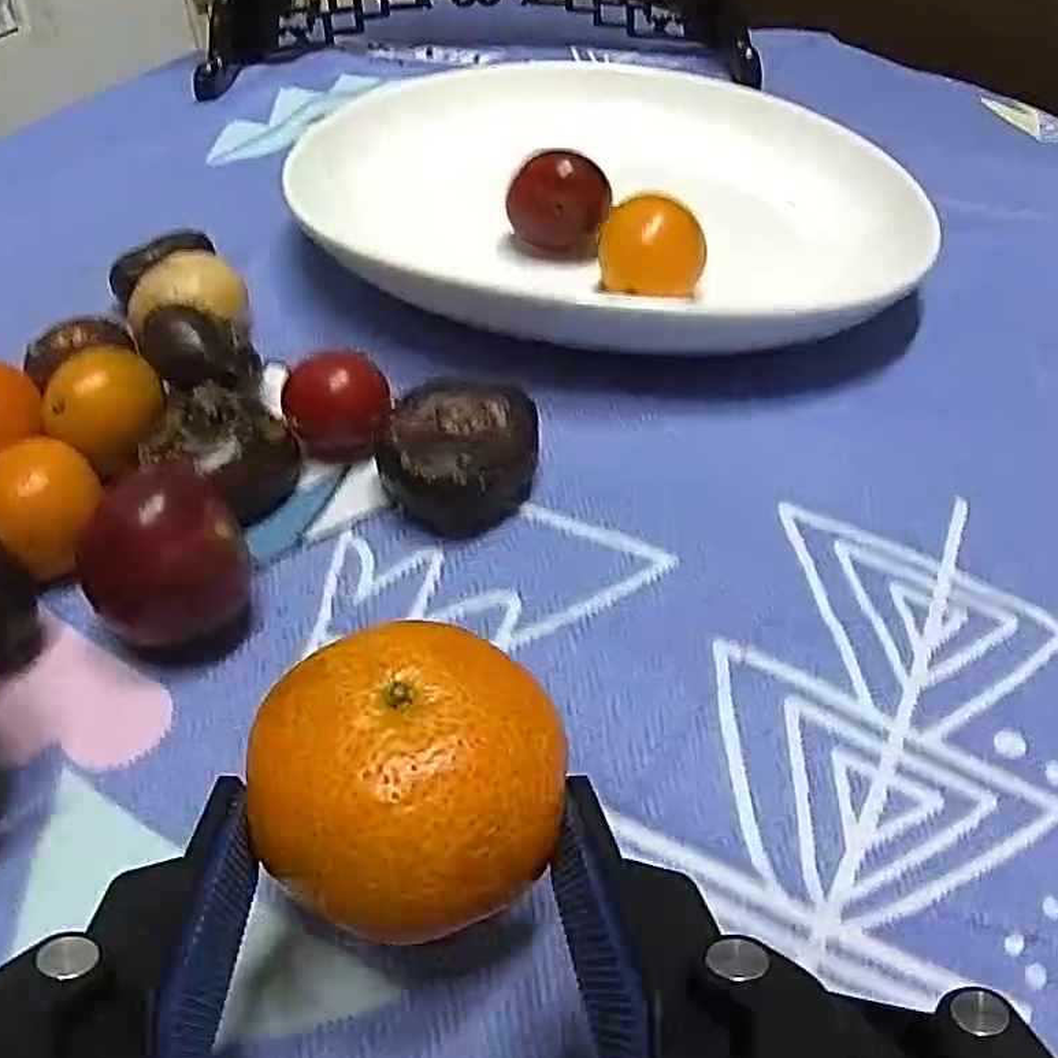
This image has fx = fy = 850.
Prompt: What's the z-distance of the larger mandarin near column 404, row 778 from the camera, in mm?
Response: ~100 mm

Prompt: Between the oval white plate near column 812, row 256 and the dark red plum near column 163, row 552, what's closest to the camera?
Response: The dark red plum

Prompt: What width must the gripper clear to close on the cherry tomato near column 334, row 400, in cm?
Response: ~3.0 cm

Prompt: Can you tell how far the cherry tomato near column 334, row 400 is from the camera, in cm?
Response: ~21.8 cm

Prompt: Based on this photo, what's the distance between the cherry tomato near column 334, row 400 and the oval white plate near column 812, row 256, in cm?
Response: ~19.8 cm

